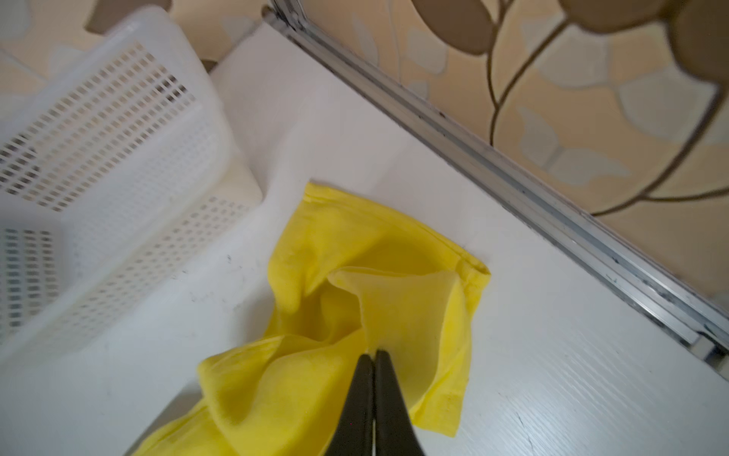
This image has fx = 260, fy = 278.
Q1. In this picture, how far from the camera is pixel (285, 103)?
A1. 34.2 centimetres

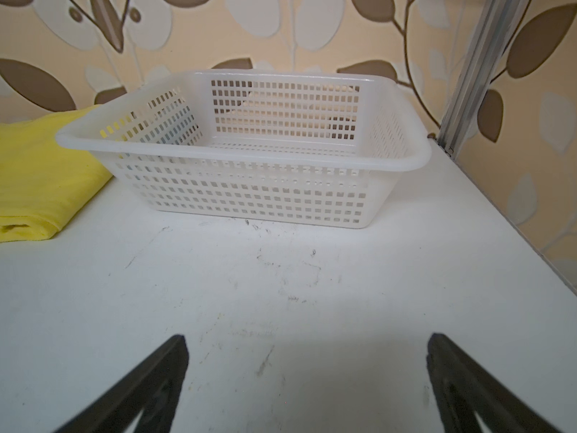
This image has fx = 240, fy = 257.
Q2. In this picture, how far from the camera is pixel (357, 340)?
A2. 19.2 centimetres

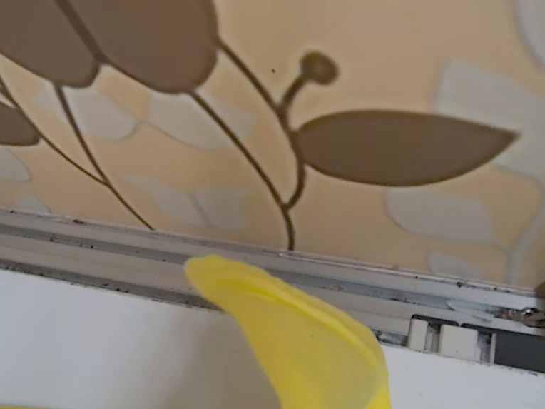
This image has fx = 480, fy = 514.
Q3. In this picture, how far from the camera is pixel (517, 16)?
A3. 17.3 centimetres

